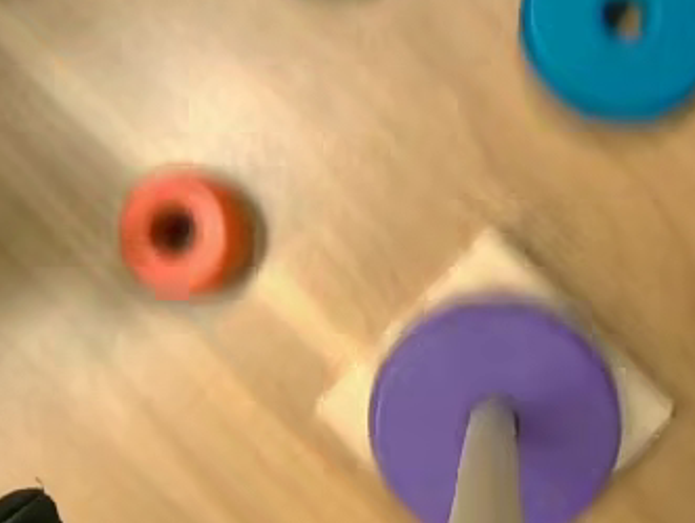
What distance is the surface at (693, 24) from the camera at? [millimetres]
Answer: About 246 millimetres.
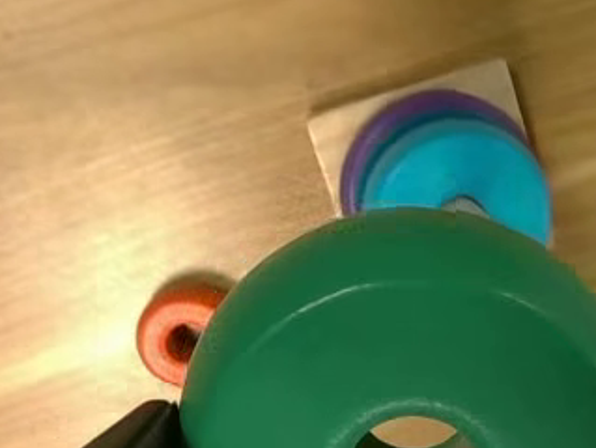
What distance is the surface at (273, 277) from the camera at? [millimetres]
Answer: About 86 millimetres.
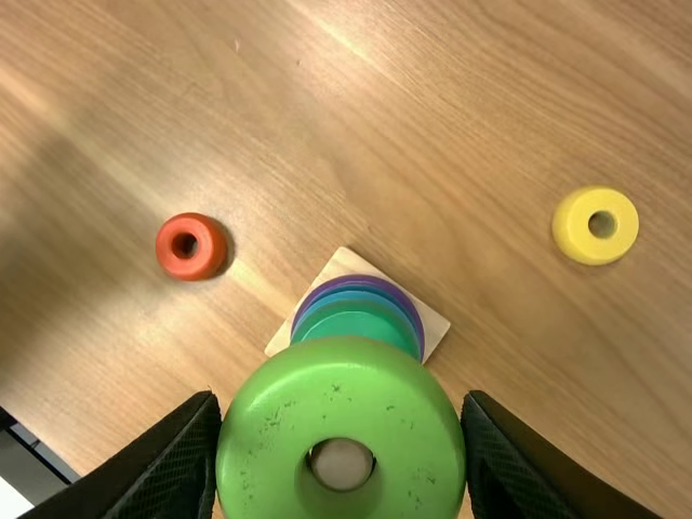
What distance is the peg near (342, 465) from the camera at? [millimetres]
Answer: About 87 millimetres.
